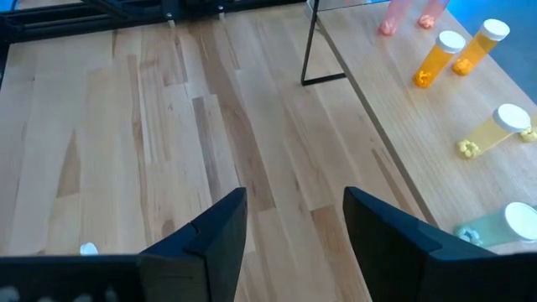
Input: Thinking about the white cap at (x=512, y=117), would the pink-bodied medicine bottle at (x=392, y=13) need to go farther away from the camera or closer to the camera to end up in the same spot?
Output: closer
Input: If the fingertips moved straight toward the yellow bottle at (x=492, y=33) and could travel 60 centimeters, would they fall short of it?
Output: no
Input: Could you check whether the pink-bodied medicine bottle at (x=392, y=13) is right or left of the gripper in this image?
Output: right
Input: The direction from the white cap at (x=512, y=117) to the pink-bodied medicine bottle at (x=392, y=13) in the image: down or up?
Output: up
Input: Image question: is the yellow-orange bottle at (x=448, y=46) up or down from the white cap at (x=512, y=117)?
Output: up
